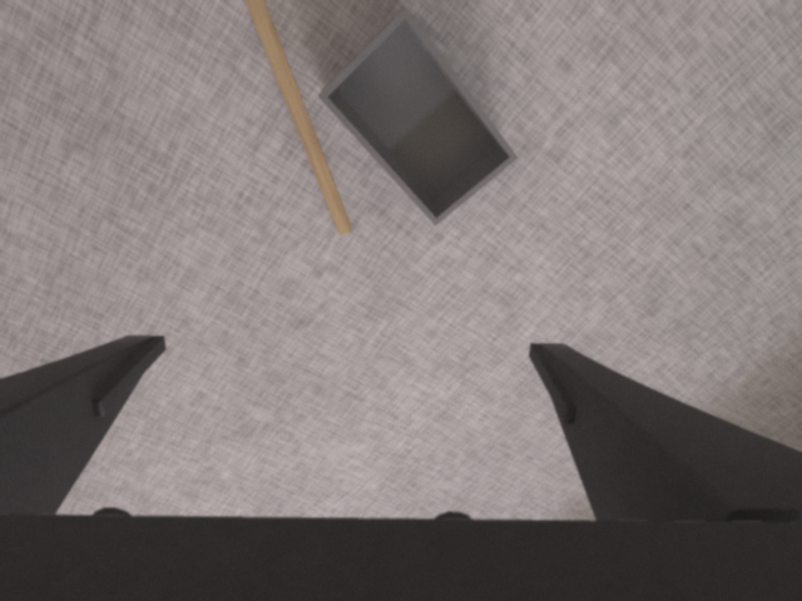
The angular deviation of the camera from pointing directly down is 30°.
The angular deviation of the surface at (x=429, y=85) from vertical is 90°.
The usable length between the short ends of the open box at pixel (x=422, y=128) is 80 mm.
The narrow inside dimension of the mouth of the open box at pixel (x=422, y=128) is 48 mm.
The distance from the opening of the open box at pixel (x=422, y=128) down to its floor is 32 mm.
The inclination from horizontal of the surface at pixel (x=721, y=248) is 0°.
